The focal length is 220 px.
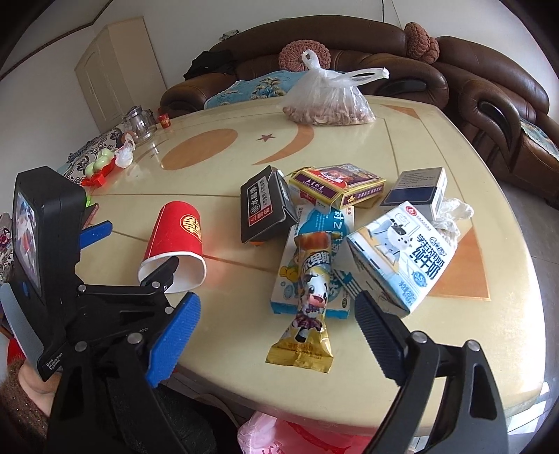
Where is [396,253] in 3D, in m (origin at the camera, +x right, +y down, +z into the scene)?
(0.079, 0.012, 0.125)

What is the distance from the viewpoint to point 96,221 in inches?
14.27

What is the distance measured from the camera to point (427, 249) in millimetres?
130

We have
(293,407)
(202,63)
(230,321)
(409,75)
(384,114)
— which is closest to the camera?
(293,407)

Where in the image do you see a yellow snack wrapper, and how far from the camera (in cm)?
[307,307], 12.1 cm

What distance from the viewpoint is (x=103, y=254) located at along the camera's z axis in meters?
0.279

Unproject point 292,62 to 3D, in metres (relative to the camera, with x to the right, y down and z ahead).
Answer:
(0.107, -1.186, 1.112)

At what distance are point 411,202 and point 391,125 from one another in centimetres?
31.0

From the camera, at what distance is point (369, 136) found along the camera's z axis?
0.346m

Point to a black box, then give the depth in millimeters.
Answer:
[261,210], 207 millimeters

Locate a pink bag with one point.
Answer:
(279, 437)

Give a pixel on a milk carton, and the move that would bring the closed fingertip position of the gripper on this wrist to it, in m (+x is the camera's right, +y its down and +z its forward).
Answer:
(401,251), offset (0.083, -0.026, -0.002)

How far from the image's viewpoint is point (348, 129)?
37.8 cm

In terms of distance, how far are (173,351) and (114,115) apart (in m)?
3.235

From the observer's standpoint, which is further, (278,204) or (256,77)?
(256,77)

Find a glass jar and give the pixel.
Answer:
(139,122)

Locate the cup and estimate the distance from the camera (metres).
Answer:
(174, 234), 0.187 metres

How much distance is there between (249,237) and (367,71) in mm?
345

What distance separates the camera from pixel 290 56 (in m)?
1.094

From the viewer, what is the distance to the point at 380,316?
8.3cm

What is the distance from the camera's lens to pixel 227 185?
31.5 cm

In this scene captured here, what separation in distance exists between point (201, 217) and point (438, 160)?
0.389 metres

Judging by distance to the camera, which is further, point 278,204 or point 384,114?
point 384,114
